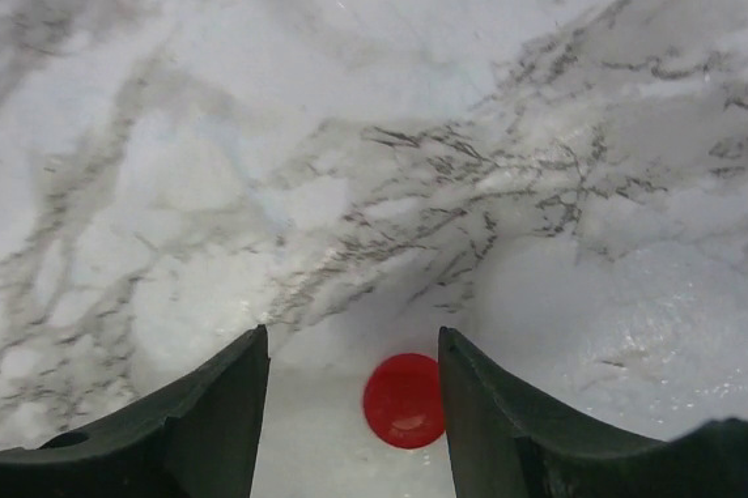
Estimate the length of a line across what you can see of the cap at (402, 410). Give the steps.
Physical span ~ 3.3 cm
Endpoints: (399, 354), (405, 448)
Span in pixels = sqrt((405 - 399)**2 + (448 - 354)**2) = 94 px
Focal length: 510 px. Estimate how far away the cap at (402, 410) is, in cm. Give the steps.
Depth = focal length * physical span / span in pixels = 510 * 3.3 / 94 = 17.9 cm
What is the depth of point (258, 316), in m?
0.194
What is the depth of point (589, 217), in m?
0.166
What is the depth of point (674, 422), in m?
0.167
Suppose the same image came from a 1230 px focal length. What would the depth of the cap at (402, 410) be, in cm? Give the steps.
Depth = focal length * physical span / span in pixels = 1230 * 3.3 / 94 = 43.2 cm
